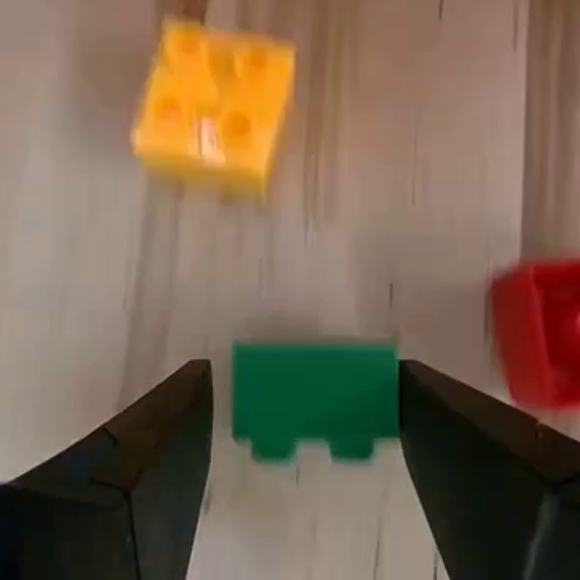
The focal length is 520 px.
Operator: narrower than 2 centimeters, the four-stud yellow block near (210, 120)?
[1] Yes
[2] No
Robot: 2
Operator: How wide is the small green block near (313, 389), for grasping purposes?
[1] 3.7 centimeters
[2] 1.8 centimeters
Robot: 2
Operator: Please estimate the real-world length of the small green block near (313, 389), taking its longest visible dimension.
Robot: 3.2 centimeters.
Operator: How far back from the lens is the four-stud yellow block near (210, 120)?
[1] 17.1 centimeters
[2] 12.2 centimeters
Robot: 2
